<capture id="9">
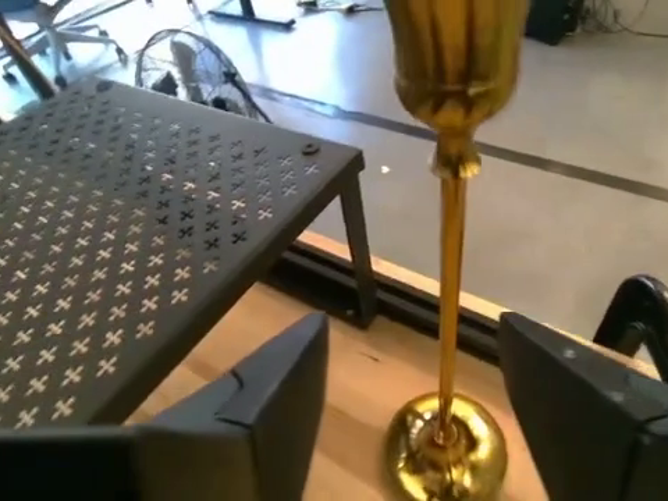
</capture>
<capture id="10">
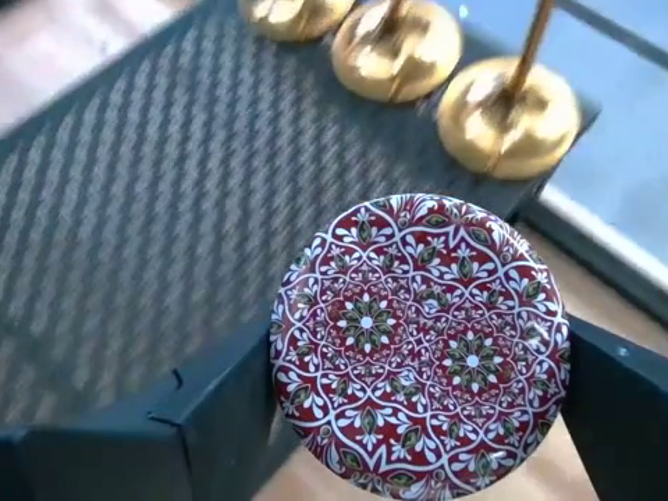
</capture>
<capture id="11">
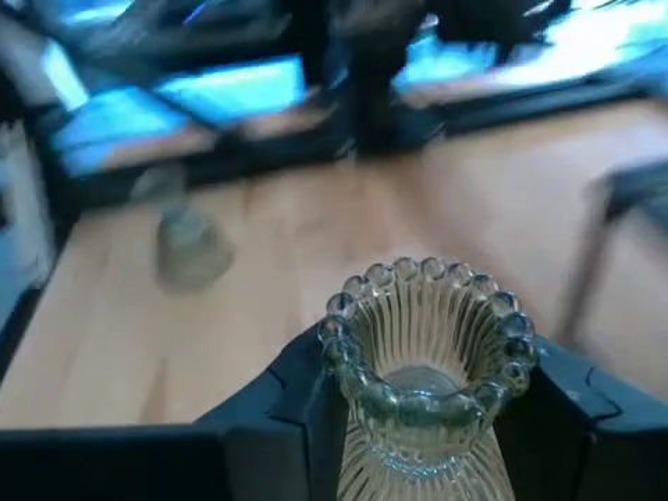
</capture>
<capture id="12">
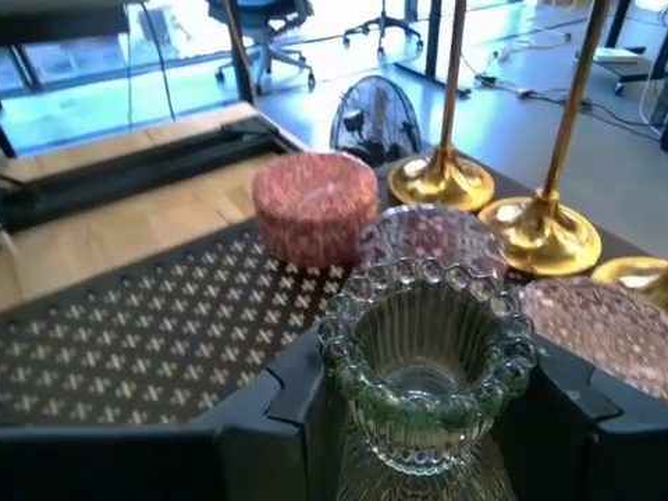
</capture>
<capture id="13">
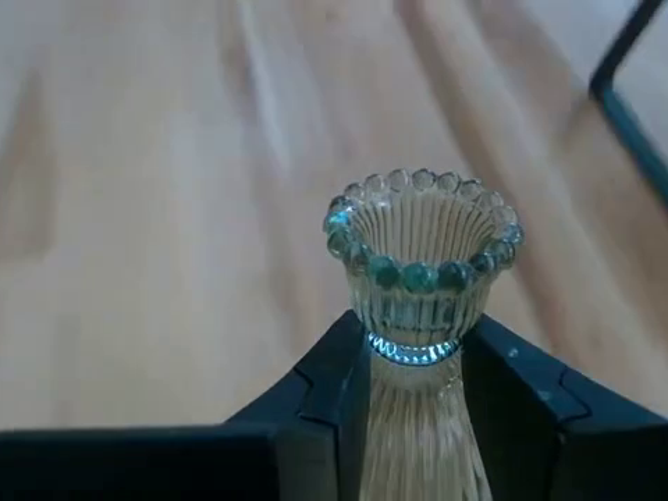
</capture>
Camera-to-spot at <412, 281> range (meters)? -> 0.073 metres, roughly.
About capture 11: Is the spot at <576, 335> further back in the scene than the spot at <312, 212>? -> Nope.
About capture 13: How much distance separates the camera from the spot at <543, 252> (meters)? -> 0.187 metres.
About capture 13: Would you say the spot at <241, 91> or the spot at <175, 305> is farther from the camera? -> I'd go with the spot at <241, 91>.
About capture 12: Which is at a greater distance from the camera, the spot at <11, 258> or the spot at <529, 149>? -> the spot at <529, 149>
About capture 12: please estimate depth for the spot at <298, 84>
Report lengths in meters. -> Looks like 3.165 metres.
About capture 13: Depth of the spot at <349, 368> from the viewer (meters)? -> Roughly 0.074 metres from the viewpoint.
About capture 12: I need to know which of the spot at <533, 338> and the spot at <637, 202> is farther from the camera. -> The spot at <637, 202> is the more distant one.
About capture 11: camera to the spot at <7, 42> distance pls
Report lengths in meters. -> Depth: 0.427 metres.
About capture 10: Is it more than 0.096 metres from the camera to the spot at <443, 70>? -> Yep.
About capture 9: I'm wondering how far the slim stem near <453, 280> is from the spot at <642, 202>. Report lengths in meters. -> roughly 1.605 metres
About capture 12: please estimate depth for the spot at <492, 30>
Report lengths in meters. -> Looks like 4.032 metres.
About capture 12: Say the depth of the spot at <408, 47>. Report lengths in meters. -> It's about 3.611 metres away.
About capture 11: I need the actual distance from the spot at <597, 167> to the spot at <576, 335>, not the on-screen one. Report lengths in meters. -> About 0.227 metres apart.
